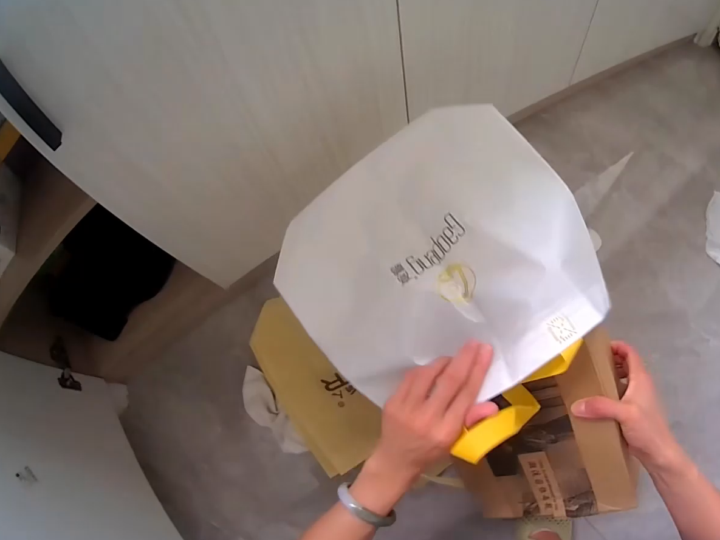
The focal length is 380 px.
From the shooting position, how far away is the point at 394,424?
31.0cm

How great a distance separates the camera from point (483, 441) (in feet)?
0.89

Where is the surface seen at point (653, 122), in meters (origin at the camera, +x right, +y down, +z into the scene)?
(0.696, -0.370, 0.652)

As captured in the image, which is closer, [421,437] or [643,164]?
[421,437]

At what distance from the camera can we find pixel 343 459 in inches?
19.61

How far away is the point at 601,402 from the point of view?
0.913 ft

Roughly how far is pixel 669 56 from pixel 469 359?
1176mm

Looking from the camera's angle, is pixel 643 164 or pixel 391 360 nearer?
pixel 391 360

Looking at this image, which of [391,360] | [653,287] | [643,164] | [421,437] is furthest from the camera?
[643,164]

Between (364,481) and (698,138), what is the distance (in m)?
1.04

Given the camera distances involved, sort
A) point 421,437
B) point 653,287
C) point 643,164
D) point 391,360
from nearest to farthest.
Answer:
1. point 421,437
2. point 391,360
3. point 653,287
4. point 643,164

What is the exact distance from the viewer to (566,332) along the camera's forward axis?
26.1cm

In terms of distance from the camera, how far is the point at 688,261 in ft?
1.75

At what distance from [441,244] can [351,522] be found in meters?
0.30

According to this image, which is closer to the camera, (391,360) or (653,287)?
(391,360)

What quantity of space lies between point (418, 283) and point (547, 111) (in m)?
0.65

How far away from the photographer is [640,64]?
2.352 ft

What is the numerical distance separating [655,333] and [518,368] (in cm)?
46.9

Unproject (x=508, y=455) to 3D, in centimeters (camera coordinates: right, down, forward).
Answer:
(15.7, 21.6, 36.7)

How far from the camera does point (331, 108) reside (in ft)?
1.44

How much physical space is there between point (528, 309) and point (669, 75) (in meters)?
1.02

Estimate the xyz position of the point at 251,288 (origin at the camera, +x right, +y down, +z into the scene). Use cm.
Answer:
(-21.7, 3.6, 72.2)

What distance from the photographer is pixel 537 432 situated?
13.41 inches
